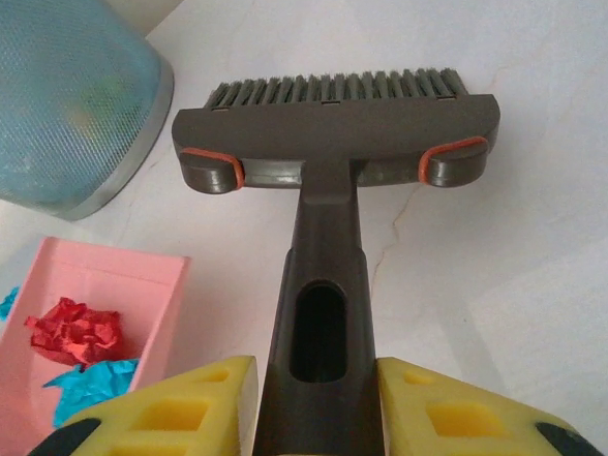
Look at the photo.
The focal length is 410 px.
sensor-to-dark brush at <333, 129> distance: 163 mm
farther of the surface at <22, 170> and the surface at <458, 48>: the surface at <22, 170>
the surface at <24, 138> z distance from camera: 319 mm
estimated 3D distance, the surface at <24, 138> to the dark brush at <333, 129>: 280 mm
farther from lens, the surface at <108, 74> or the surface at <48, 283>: the surface at <108, 74>
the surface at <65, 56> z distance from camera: 316 mm
